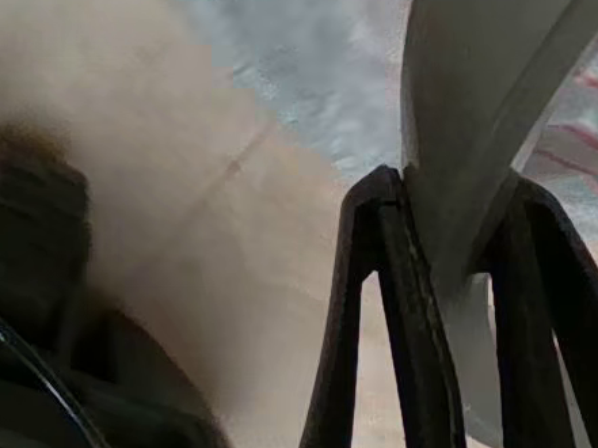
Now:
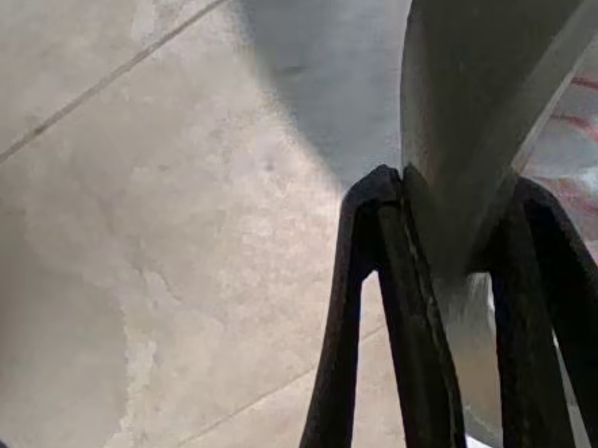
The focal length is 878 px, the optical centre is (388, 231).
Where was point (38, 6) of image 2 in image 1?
[210, 63]
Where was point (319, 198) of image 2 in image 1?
hidden
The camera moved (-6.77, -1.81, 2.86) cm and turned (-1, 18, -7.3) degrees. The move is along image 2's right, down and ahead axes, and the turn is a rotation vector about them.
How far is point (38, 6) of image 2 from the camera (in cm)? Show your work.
Same point in image 1: (210, 63)
Lens distortion: small
With the camera's turn undone = (210, 63) rotated by (1, -18, 7.3) degrees = (-80, -17)
Shift in x = -80 − 38 = -118 px
Pixels from centre = -80 − 388 = -468 px
Depth = (focal length × move right − pixels from centre × move ahead) ÷ shift = (878 × (-6.77) − (-468) × 2.86) ÷ (-118) = (-5944.06 − (-1338.48)) ÷ (-118) = -4605.58 ÷ (-118) = 39.0 cm
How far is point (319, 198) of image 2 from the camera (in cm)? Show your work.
Same point in image 1: hidden, so can't triangulate
Depth ≈ 54.0 cm
